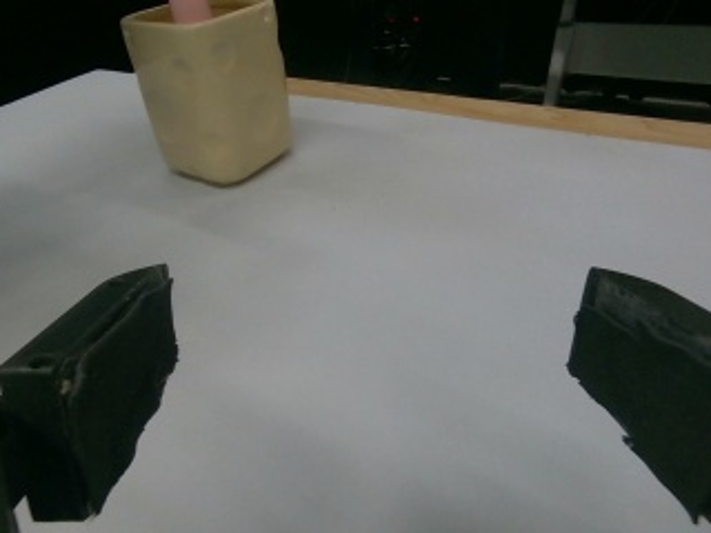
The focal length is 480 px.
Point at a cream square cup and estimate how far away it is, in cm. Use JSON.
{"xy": [212, 94], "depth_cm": 30.6}
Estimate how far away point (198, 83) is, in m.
0.300
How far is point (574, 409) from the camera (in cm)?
18.6
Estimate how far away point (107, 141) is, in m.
0.446
